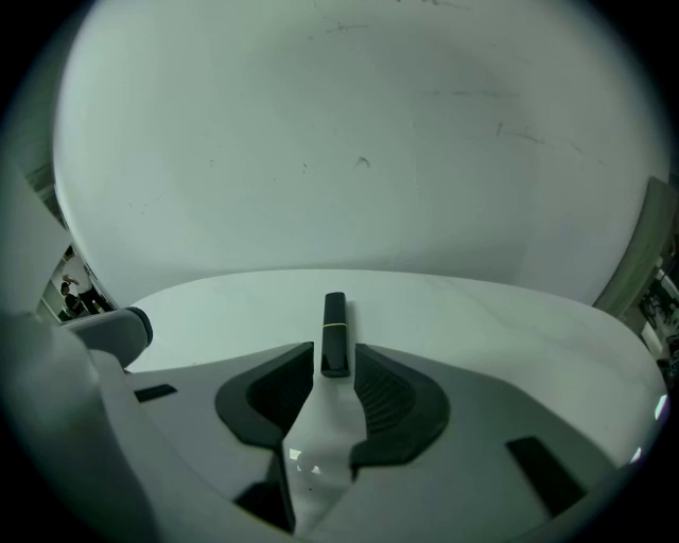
Q1. How far off is the black stick at (333, 317) from whoever took this picture, in inches?
A1. Looks like 5.2 in.

Q2. How much farther from the camera is pixel (264, 167) than pixel (447, 161), in inches?
A2. Roughly 1.0 in farther from the camera.

Q3. Which of pixel (333, 386) and pixel (450, 269) is at the front, depth-wise?
A3. Pixel (333, 386) is the nearer one.

Q4. Of the two, pixel (337, 283) and pixel (379, 302), which one is farther back?
A4. It would be pixel (337, 283).

Q5. Estimate the distance that separates pixel (450, 269) and the black stick at (333, 317). Give it in inches.
A5. It's about 7.1 in.

Q6. What is the distance between the camera and pixel (273, 162), in inches?
A6. 6.0 in, roughly.

